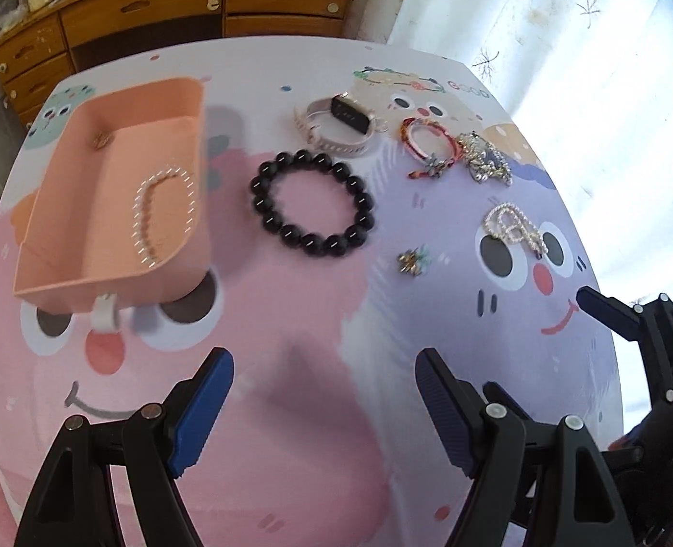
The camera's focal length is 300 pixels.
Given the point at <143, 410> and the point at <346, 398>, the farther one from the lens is the point at <346, 398>.
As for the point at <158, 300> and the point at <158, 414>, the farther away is the point at <158, 300>.
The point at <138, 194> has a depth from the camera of 183mm.
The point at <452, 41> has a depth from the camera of 397mm.
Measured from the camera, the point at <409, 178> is 244mm away.
